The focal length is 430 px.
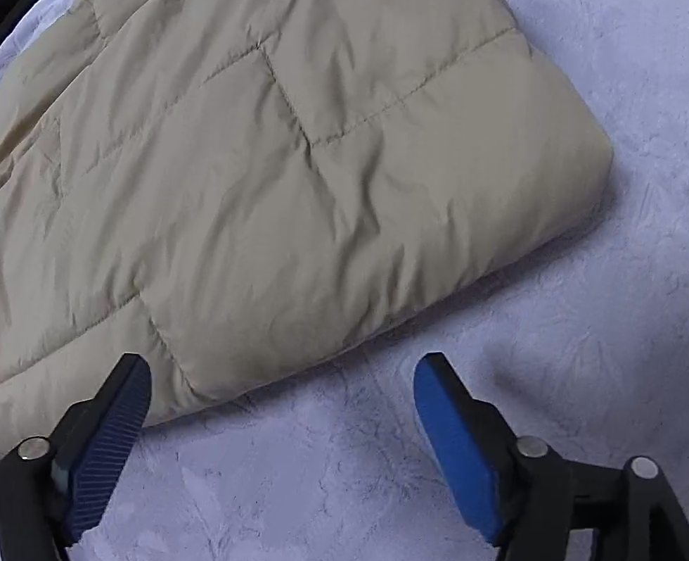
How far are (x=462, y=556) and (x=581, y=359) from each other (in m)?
0.093

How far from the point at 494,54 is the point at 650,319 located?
4.70 inches

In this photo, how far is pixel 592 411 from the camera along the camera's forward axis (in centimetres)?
14.7

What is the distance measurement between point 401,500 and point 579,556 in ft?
0.280

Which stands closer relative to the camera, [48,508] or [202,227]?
[48,508]

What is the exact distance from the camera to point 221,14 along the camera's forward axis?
0.161 meters

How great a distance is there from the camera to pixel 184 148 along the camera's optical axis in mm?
152

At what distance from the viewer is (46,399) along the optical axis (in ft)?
0.527

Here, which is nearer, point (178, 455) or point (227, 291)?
point (227, 291)

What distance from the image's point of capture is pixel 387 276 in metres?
0.131

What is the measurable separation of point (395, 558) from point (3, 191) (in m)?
0.281

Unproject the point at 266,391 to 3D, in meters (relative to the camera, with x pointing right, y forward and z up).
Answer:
(-0.035, 0.192, -0.051)

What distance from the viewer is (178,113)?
0.156 metres

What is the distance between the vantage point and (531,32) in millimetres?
173

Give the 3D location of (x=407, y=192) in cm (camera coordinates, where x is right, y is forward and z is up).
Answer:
(2.0, 13.1, 2.7)

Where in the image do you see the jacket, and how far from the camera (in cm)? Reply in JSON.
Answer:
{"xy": [237, 162], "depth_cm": 14.5}

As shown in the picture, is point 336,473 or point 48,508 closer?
point 48,508

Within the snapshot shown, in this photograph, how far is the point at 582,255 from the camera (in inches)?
6.20
